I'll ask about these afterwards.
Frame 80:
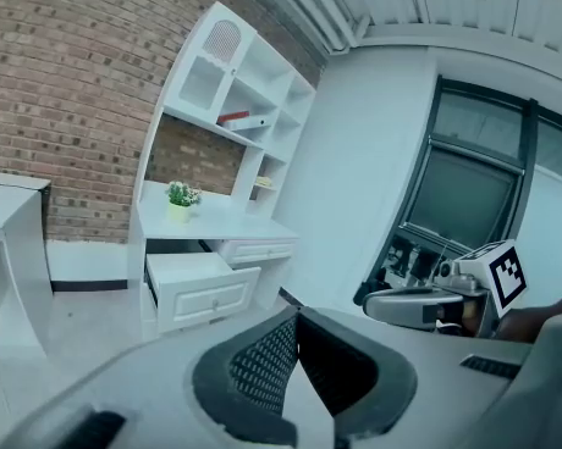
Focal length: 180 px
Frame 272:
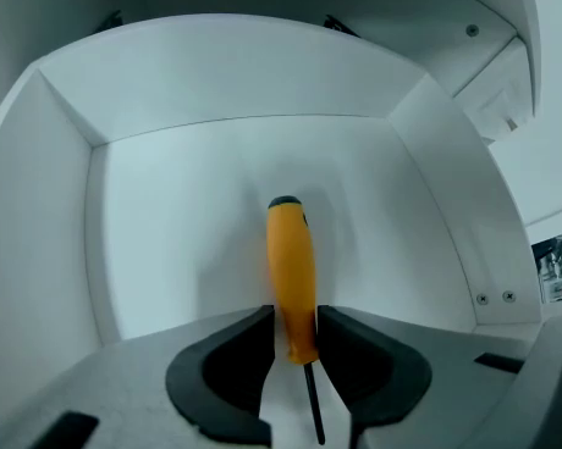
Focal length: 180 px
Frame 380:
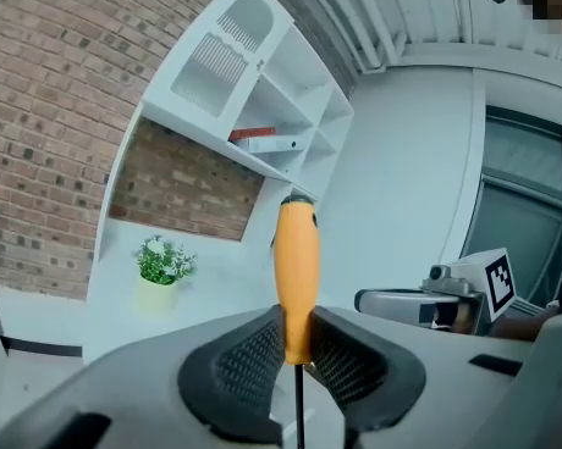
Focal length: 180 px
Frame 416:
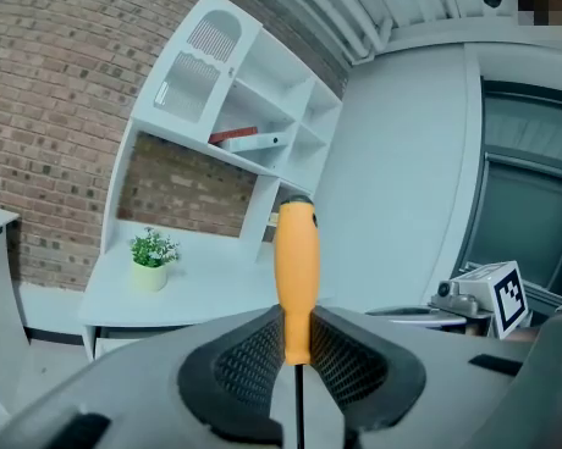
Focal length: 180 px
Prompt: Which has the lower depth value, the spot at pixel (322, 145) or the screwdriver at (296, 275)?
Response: The screwdriver at (296, 275).

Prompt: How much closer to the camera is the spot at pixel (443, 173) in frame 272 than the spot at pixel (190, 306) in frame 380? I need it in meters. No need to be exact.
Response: 0.3 m.

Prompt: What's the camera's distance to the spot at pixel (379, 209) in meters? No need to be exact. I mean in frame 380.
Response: 1.1 m.

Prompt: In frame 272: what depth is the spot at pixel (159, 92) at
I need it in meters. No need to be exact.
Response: 0.1 m.

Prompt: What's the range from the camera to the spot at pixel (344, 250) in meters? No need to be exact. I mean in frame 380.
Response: 1.2 m.

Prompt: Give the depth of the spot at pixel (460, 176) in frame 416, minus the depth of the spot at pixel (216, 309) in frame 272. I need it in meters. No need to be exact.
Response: 0.6 m.

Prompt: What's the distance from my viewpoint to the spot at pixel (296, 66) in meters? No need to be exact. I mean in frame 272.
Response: 0.1 m.

